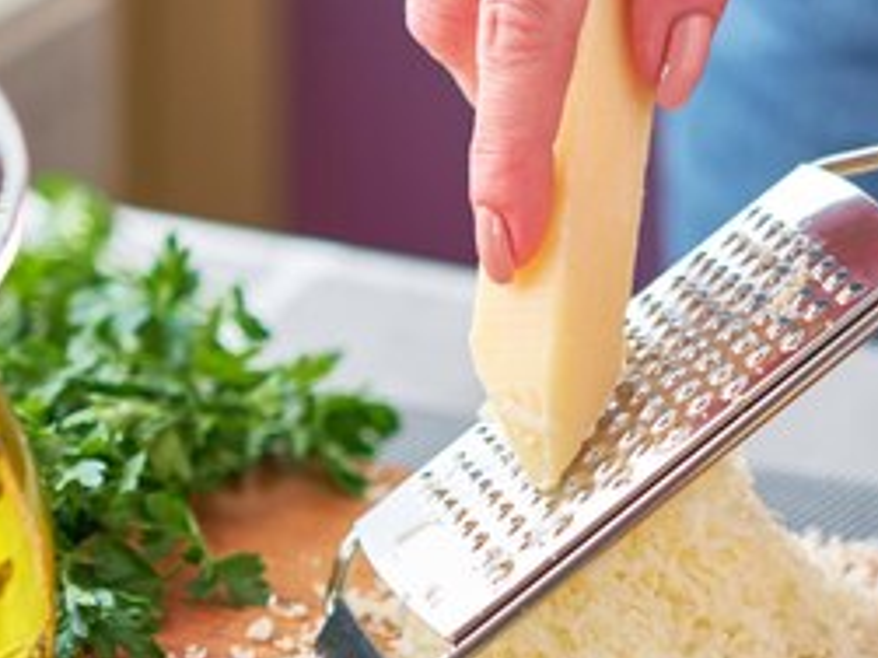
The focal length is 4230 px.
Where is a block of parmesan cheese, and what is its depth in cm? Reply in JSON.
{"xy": [589, 208], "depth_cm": 86.5}
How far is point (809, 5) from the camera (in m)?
1.14
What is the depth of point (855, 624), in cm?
91.7
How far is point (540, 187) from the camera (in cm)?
85.9
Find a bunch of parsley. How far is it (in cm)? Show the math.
Position in the image: (152, 421)
Edge pixels: (82, 183), (208, 600)
Apparent size = √((208 - 82)² + (600 - 183)²) = 436 px
Real size ≈ 10.1 cm
Distance = focal length × real size / apparent size = 4230 × 10.1 / 436 = 98.0 cm
